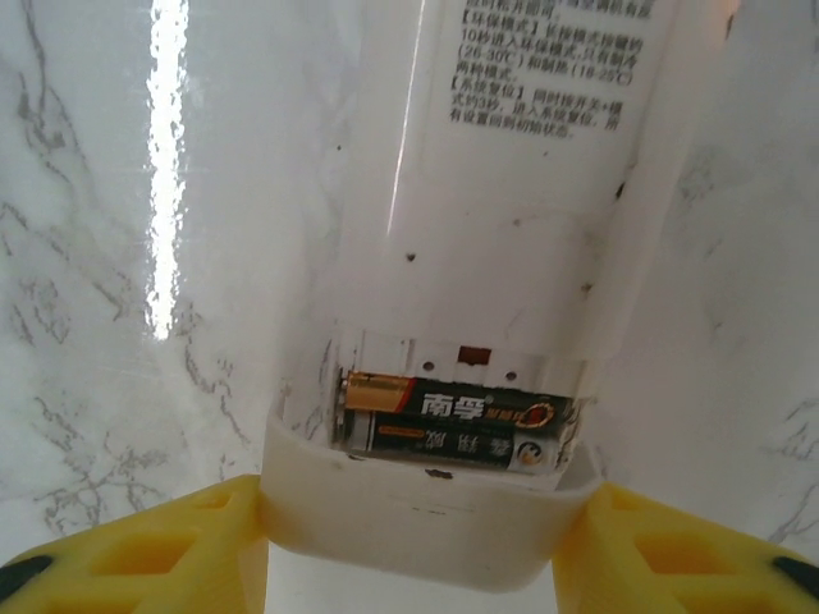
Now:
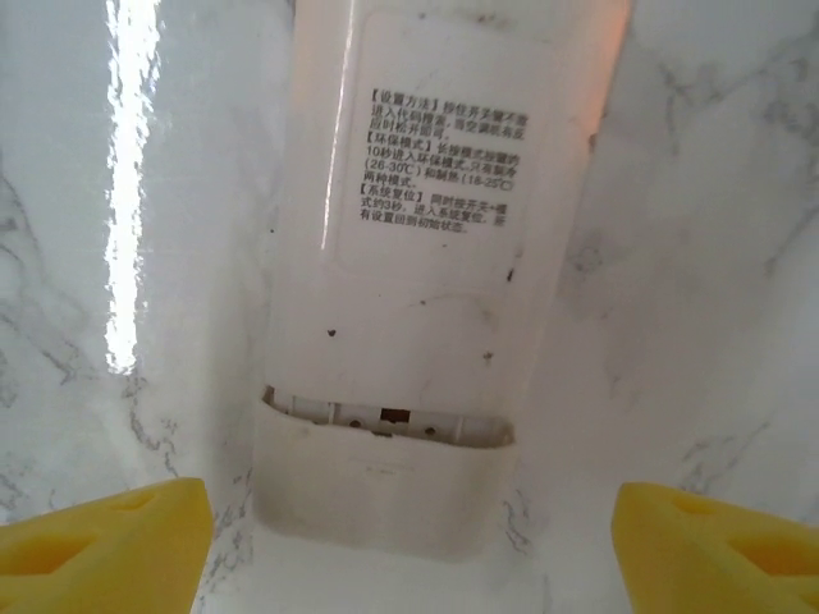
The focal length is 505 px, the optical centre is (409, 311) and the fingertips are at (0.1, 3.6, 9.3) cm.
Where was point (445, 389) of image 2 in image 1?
[534, 326]
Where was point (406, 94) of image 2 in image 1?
out of view
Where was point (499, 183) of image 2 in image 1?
[616, 75]
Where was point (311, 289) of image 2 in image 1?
[389, 205]
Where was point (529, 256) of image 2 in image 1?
[643, 167]
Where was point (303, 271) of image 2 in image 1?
[379, 184]
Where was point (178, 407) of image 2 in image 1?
[235, 346]
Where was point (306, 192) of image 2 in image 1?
[386, 87]
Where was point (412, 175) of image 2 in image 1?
[513, 66]
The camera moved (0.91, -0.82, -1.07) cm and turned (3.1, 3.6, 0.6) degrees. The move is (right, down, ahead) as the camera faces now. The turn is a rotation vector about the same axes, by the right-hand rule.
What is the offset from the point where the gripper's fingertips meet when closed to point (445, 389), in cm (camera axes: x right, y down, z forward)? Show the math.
Same point in image 1: (534, 326)
Lens distortion: small
Without the rotation = (534, 326) rotated by (-3.1, -3.6, -0.6) degrees = (501, 352)
Disparity in x = 501 - 445 = 56 px
Pixels from centre = 501 - 409 = 92 px
Depth = (focal length * move right - pixels from centre * move ahead) / disparity = (505 * 0.91 - 92 * (-1.07)) / 56 = (459.55 - (-98.44)) / 56 = 557.99 / 56 = 10.0 cm
Right of the camera = (x - centre x) * depth / focal length = (445 - 409) * 10.0 / 505 = 0.7 cm
Down from the camera = (y - centre y) * depth / focal length = (389 - 311) * 10.0 / 505 = 1.5 cm
From the fingertips = (right, down, depth) - fingertips = (0.7, 1.5, 10.0) - (0.1, 3.6, 9.3) = (0.6, -2.1, 0.7) cm
Would the fingertips close on that exact spot? maybe
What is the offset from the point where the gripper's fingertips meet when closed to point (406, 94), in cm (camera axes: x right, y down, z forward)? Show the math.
Same point in image 1: out of view, so can't triangulate
Depth by eye: about 7.9 cm
Right of the camera = (x - centre x) * depth / focal length = (406 - 409) * 7.9 / 505 = 0.0 cm
Down from the camera = (y - centre y) * depth / focal length = (94 - 311) * 7.9 / 505 = -3.4 cm
From the fingertips = (right, down, depth) - fingertips = (0.0, -3.4, 7.9) - (0.1, 3.6, 9.3) = (-0.1, -7.0, -1.4) cm
Would the fingertips close on that exact spot? no
